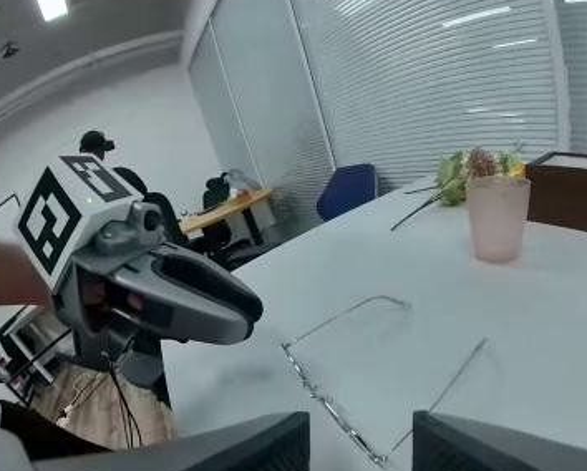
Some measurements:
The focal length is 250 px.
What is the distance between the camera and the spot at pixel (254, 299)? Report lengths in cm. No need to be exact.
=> 22 centimeters.
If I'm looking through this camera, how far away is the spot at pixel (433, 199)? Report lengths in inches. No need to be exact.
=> 19 inches.
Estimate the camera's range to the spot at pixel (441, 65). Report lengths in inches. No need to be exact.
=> 28 inches.
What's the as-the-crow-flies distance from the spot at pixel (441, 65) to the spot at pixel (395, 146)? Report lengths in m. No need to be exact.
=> 0.37 meters.
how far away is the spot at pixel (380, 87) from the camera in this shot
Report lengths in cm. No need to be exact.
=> 96 centimeters.
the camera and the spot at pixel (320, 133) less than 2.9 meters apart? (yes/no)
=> Yes.
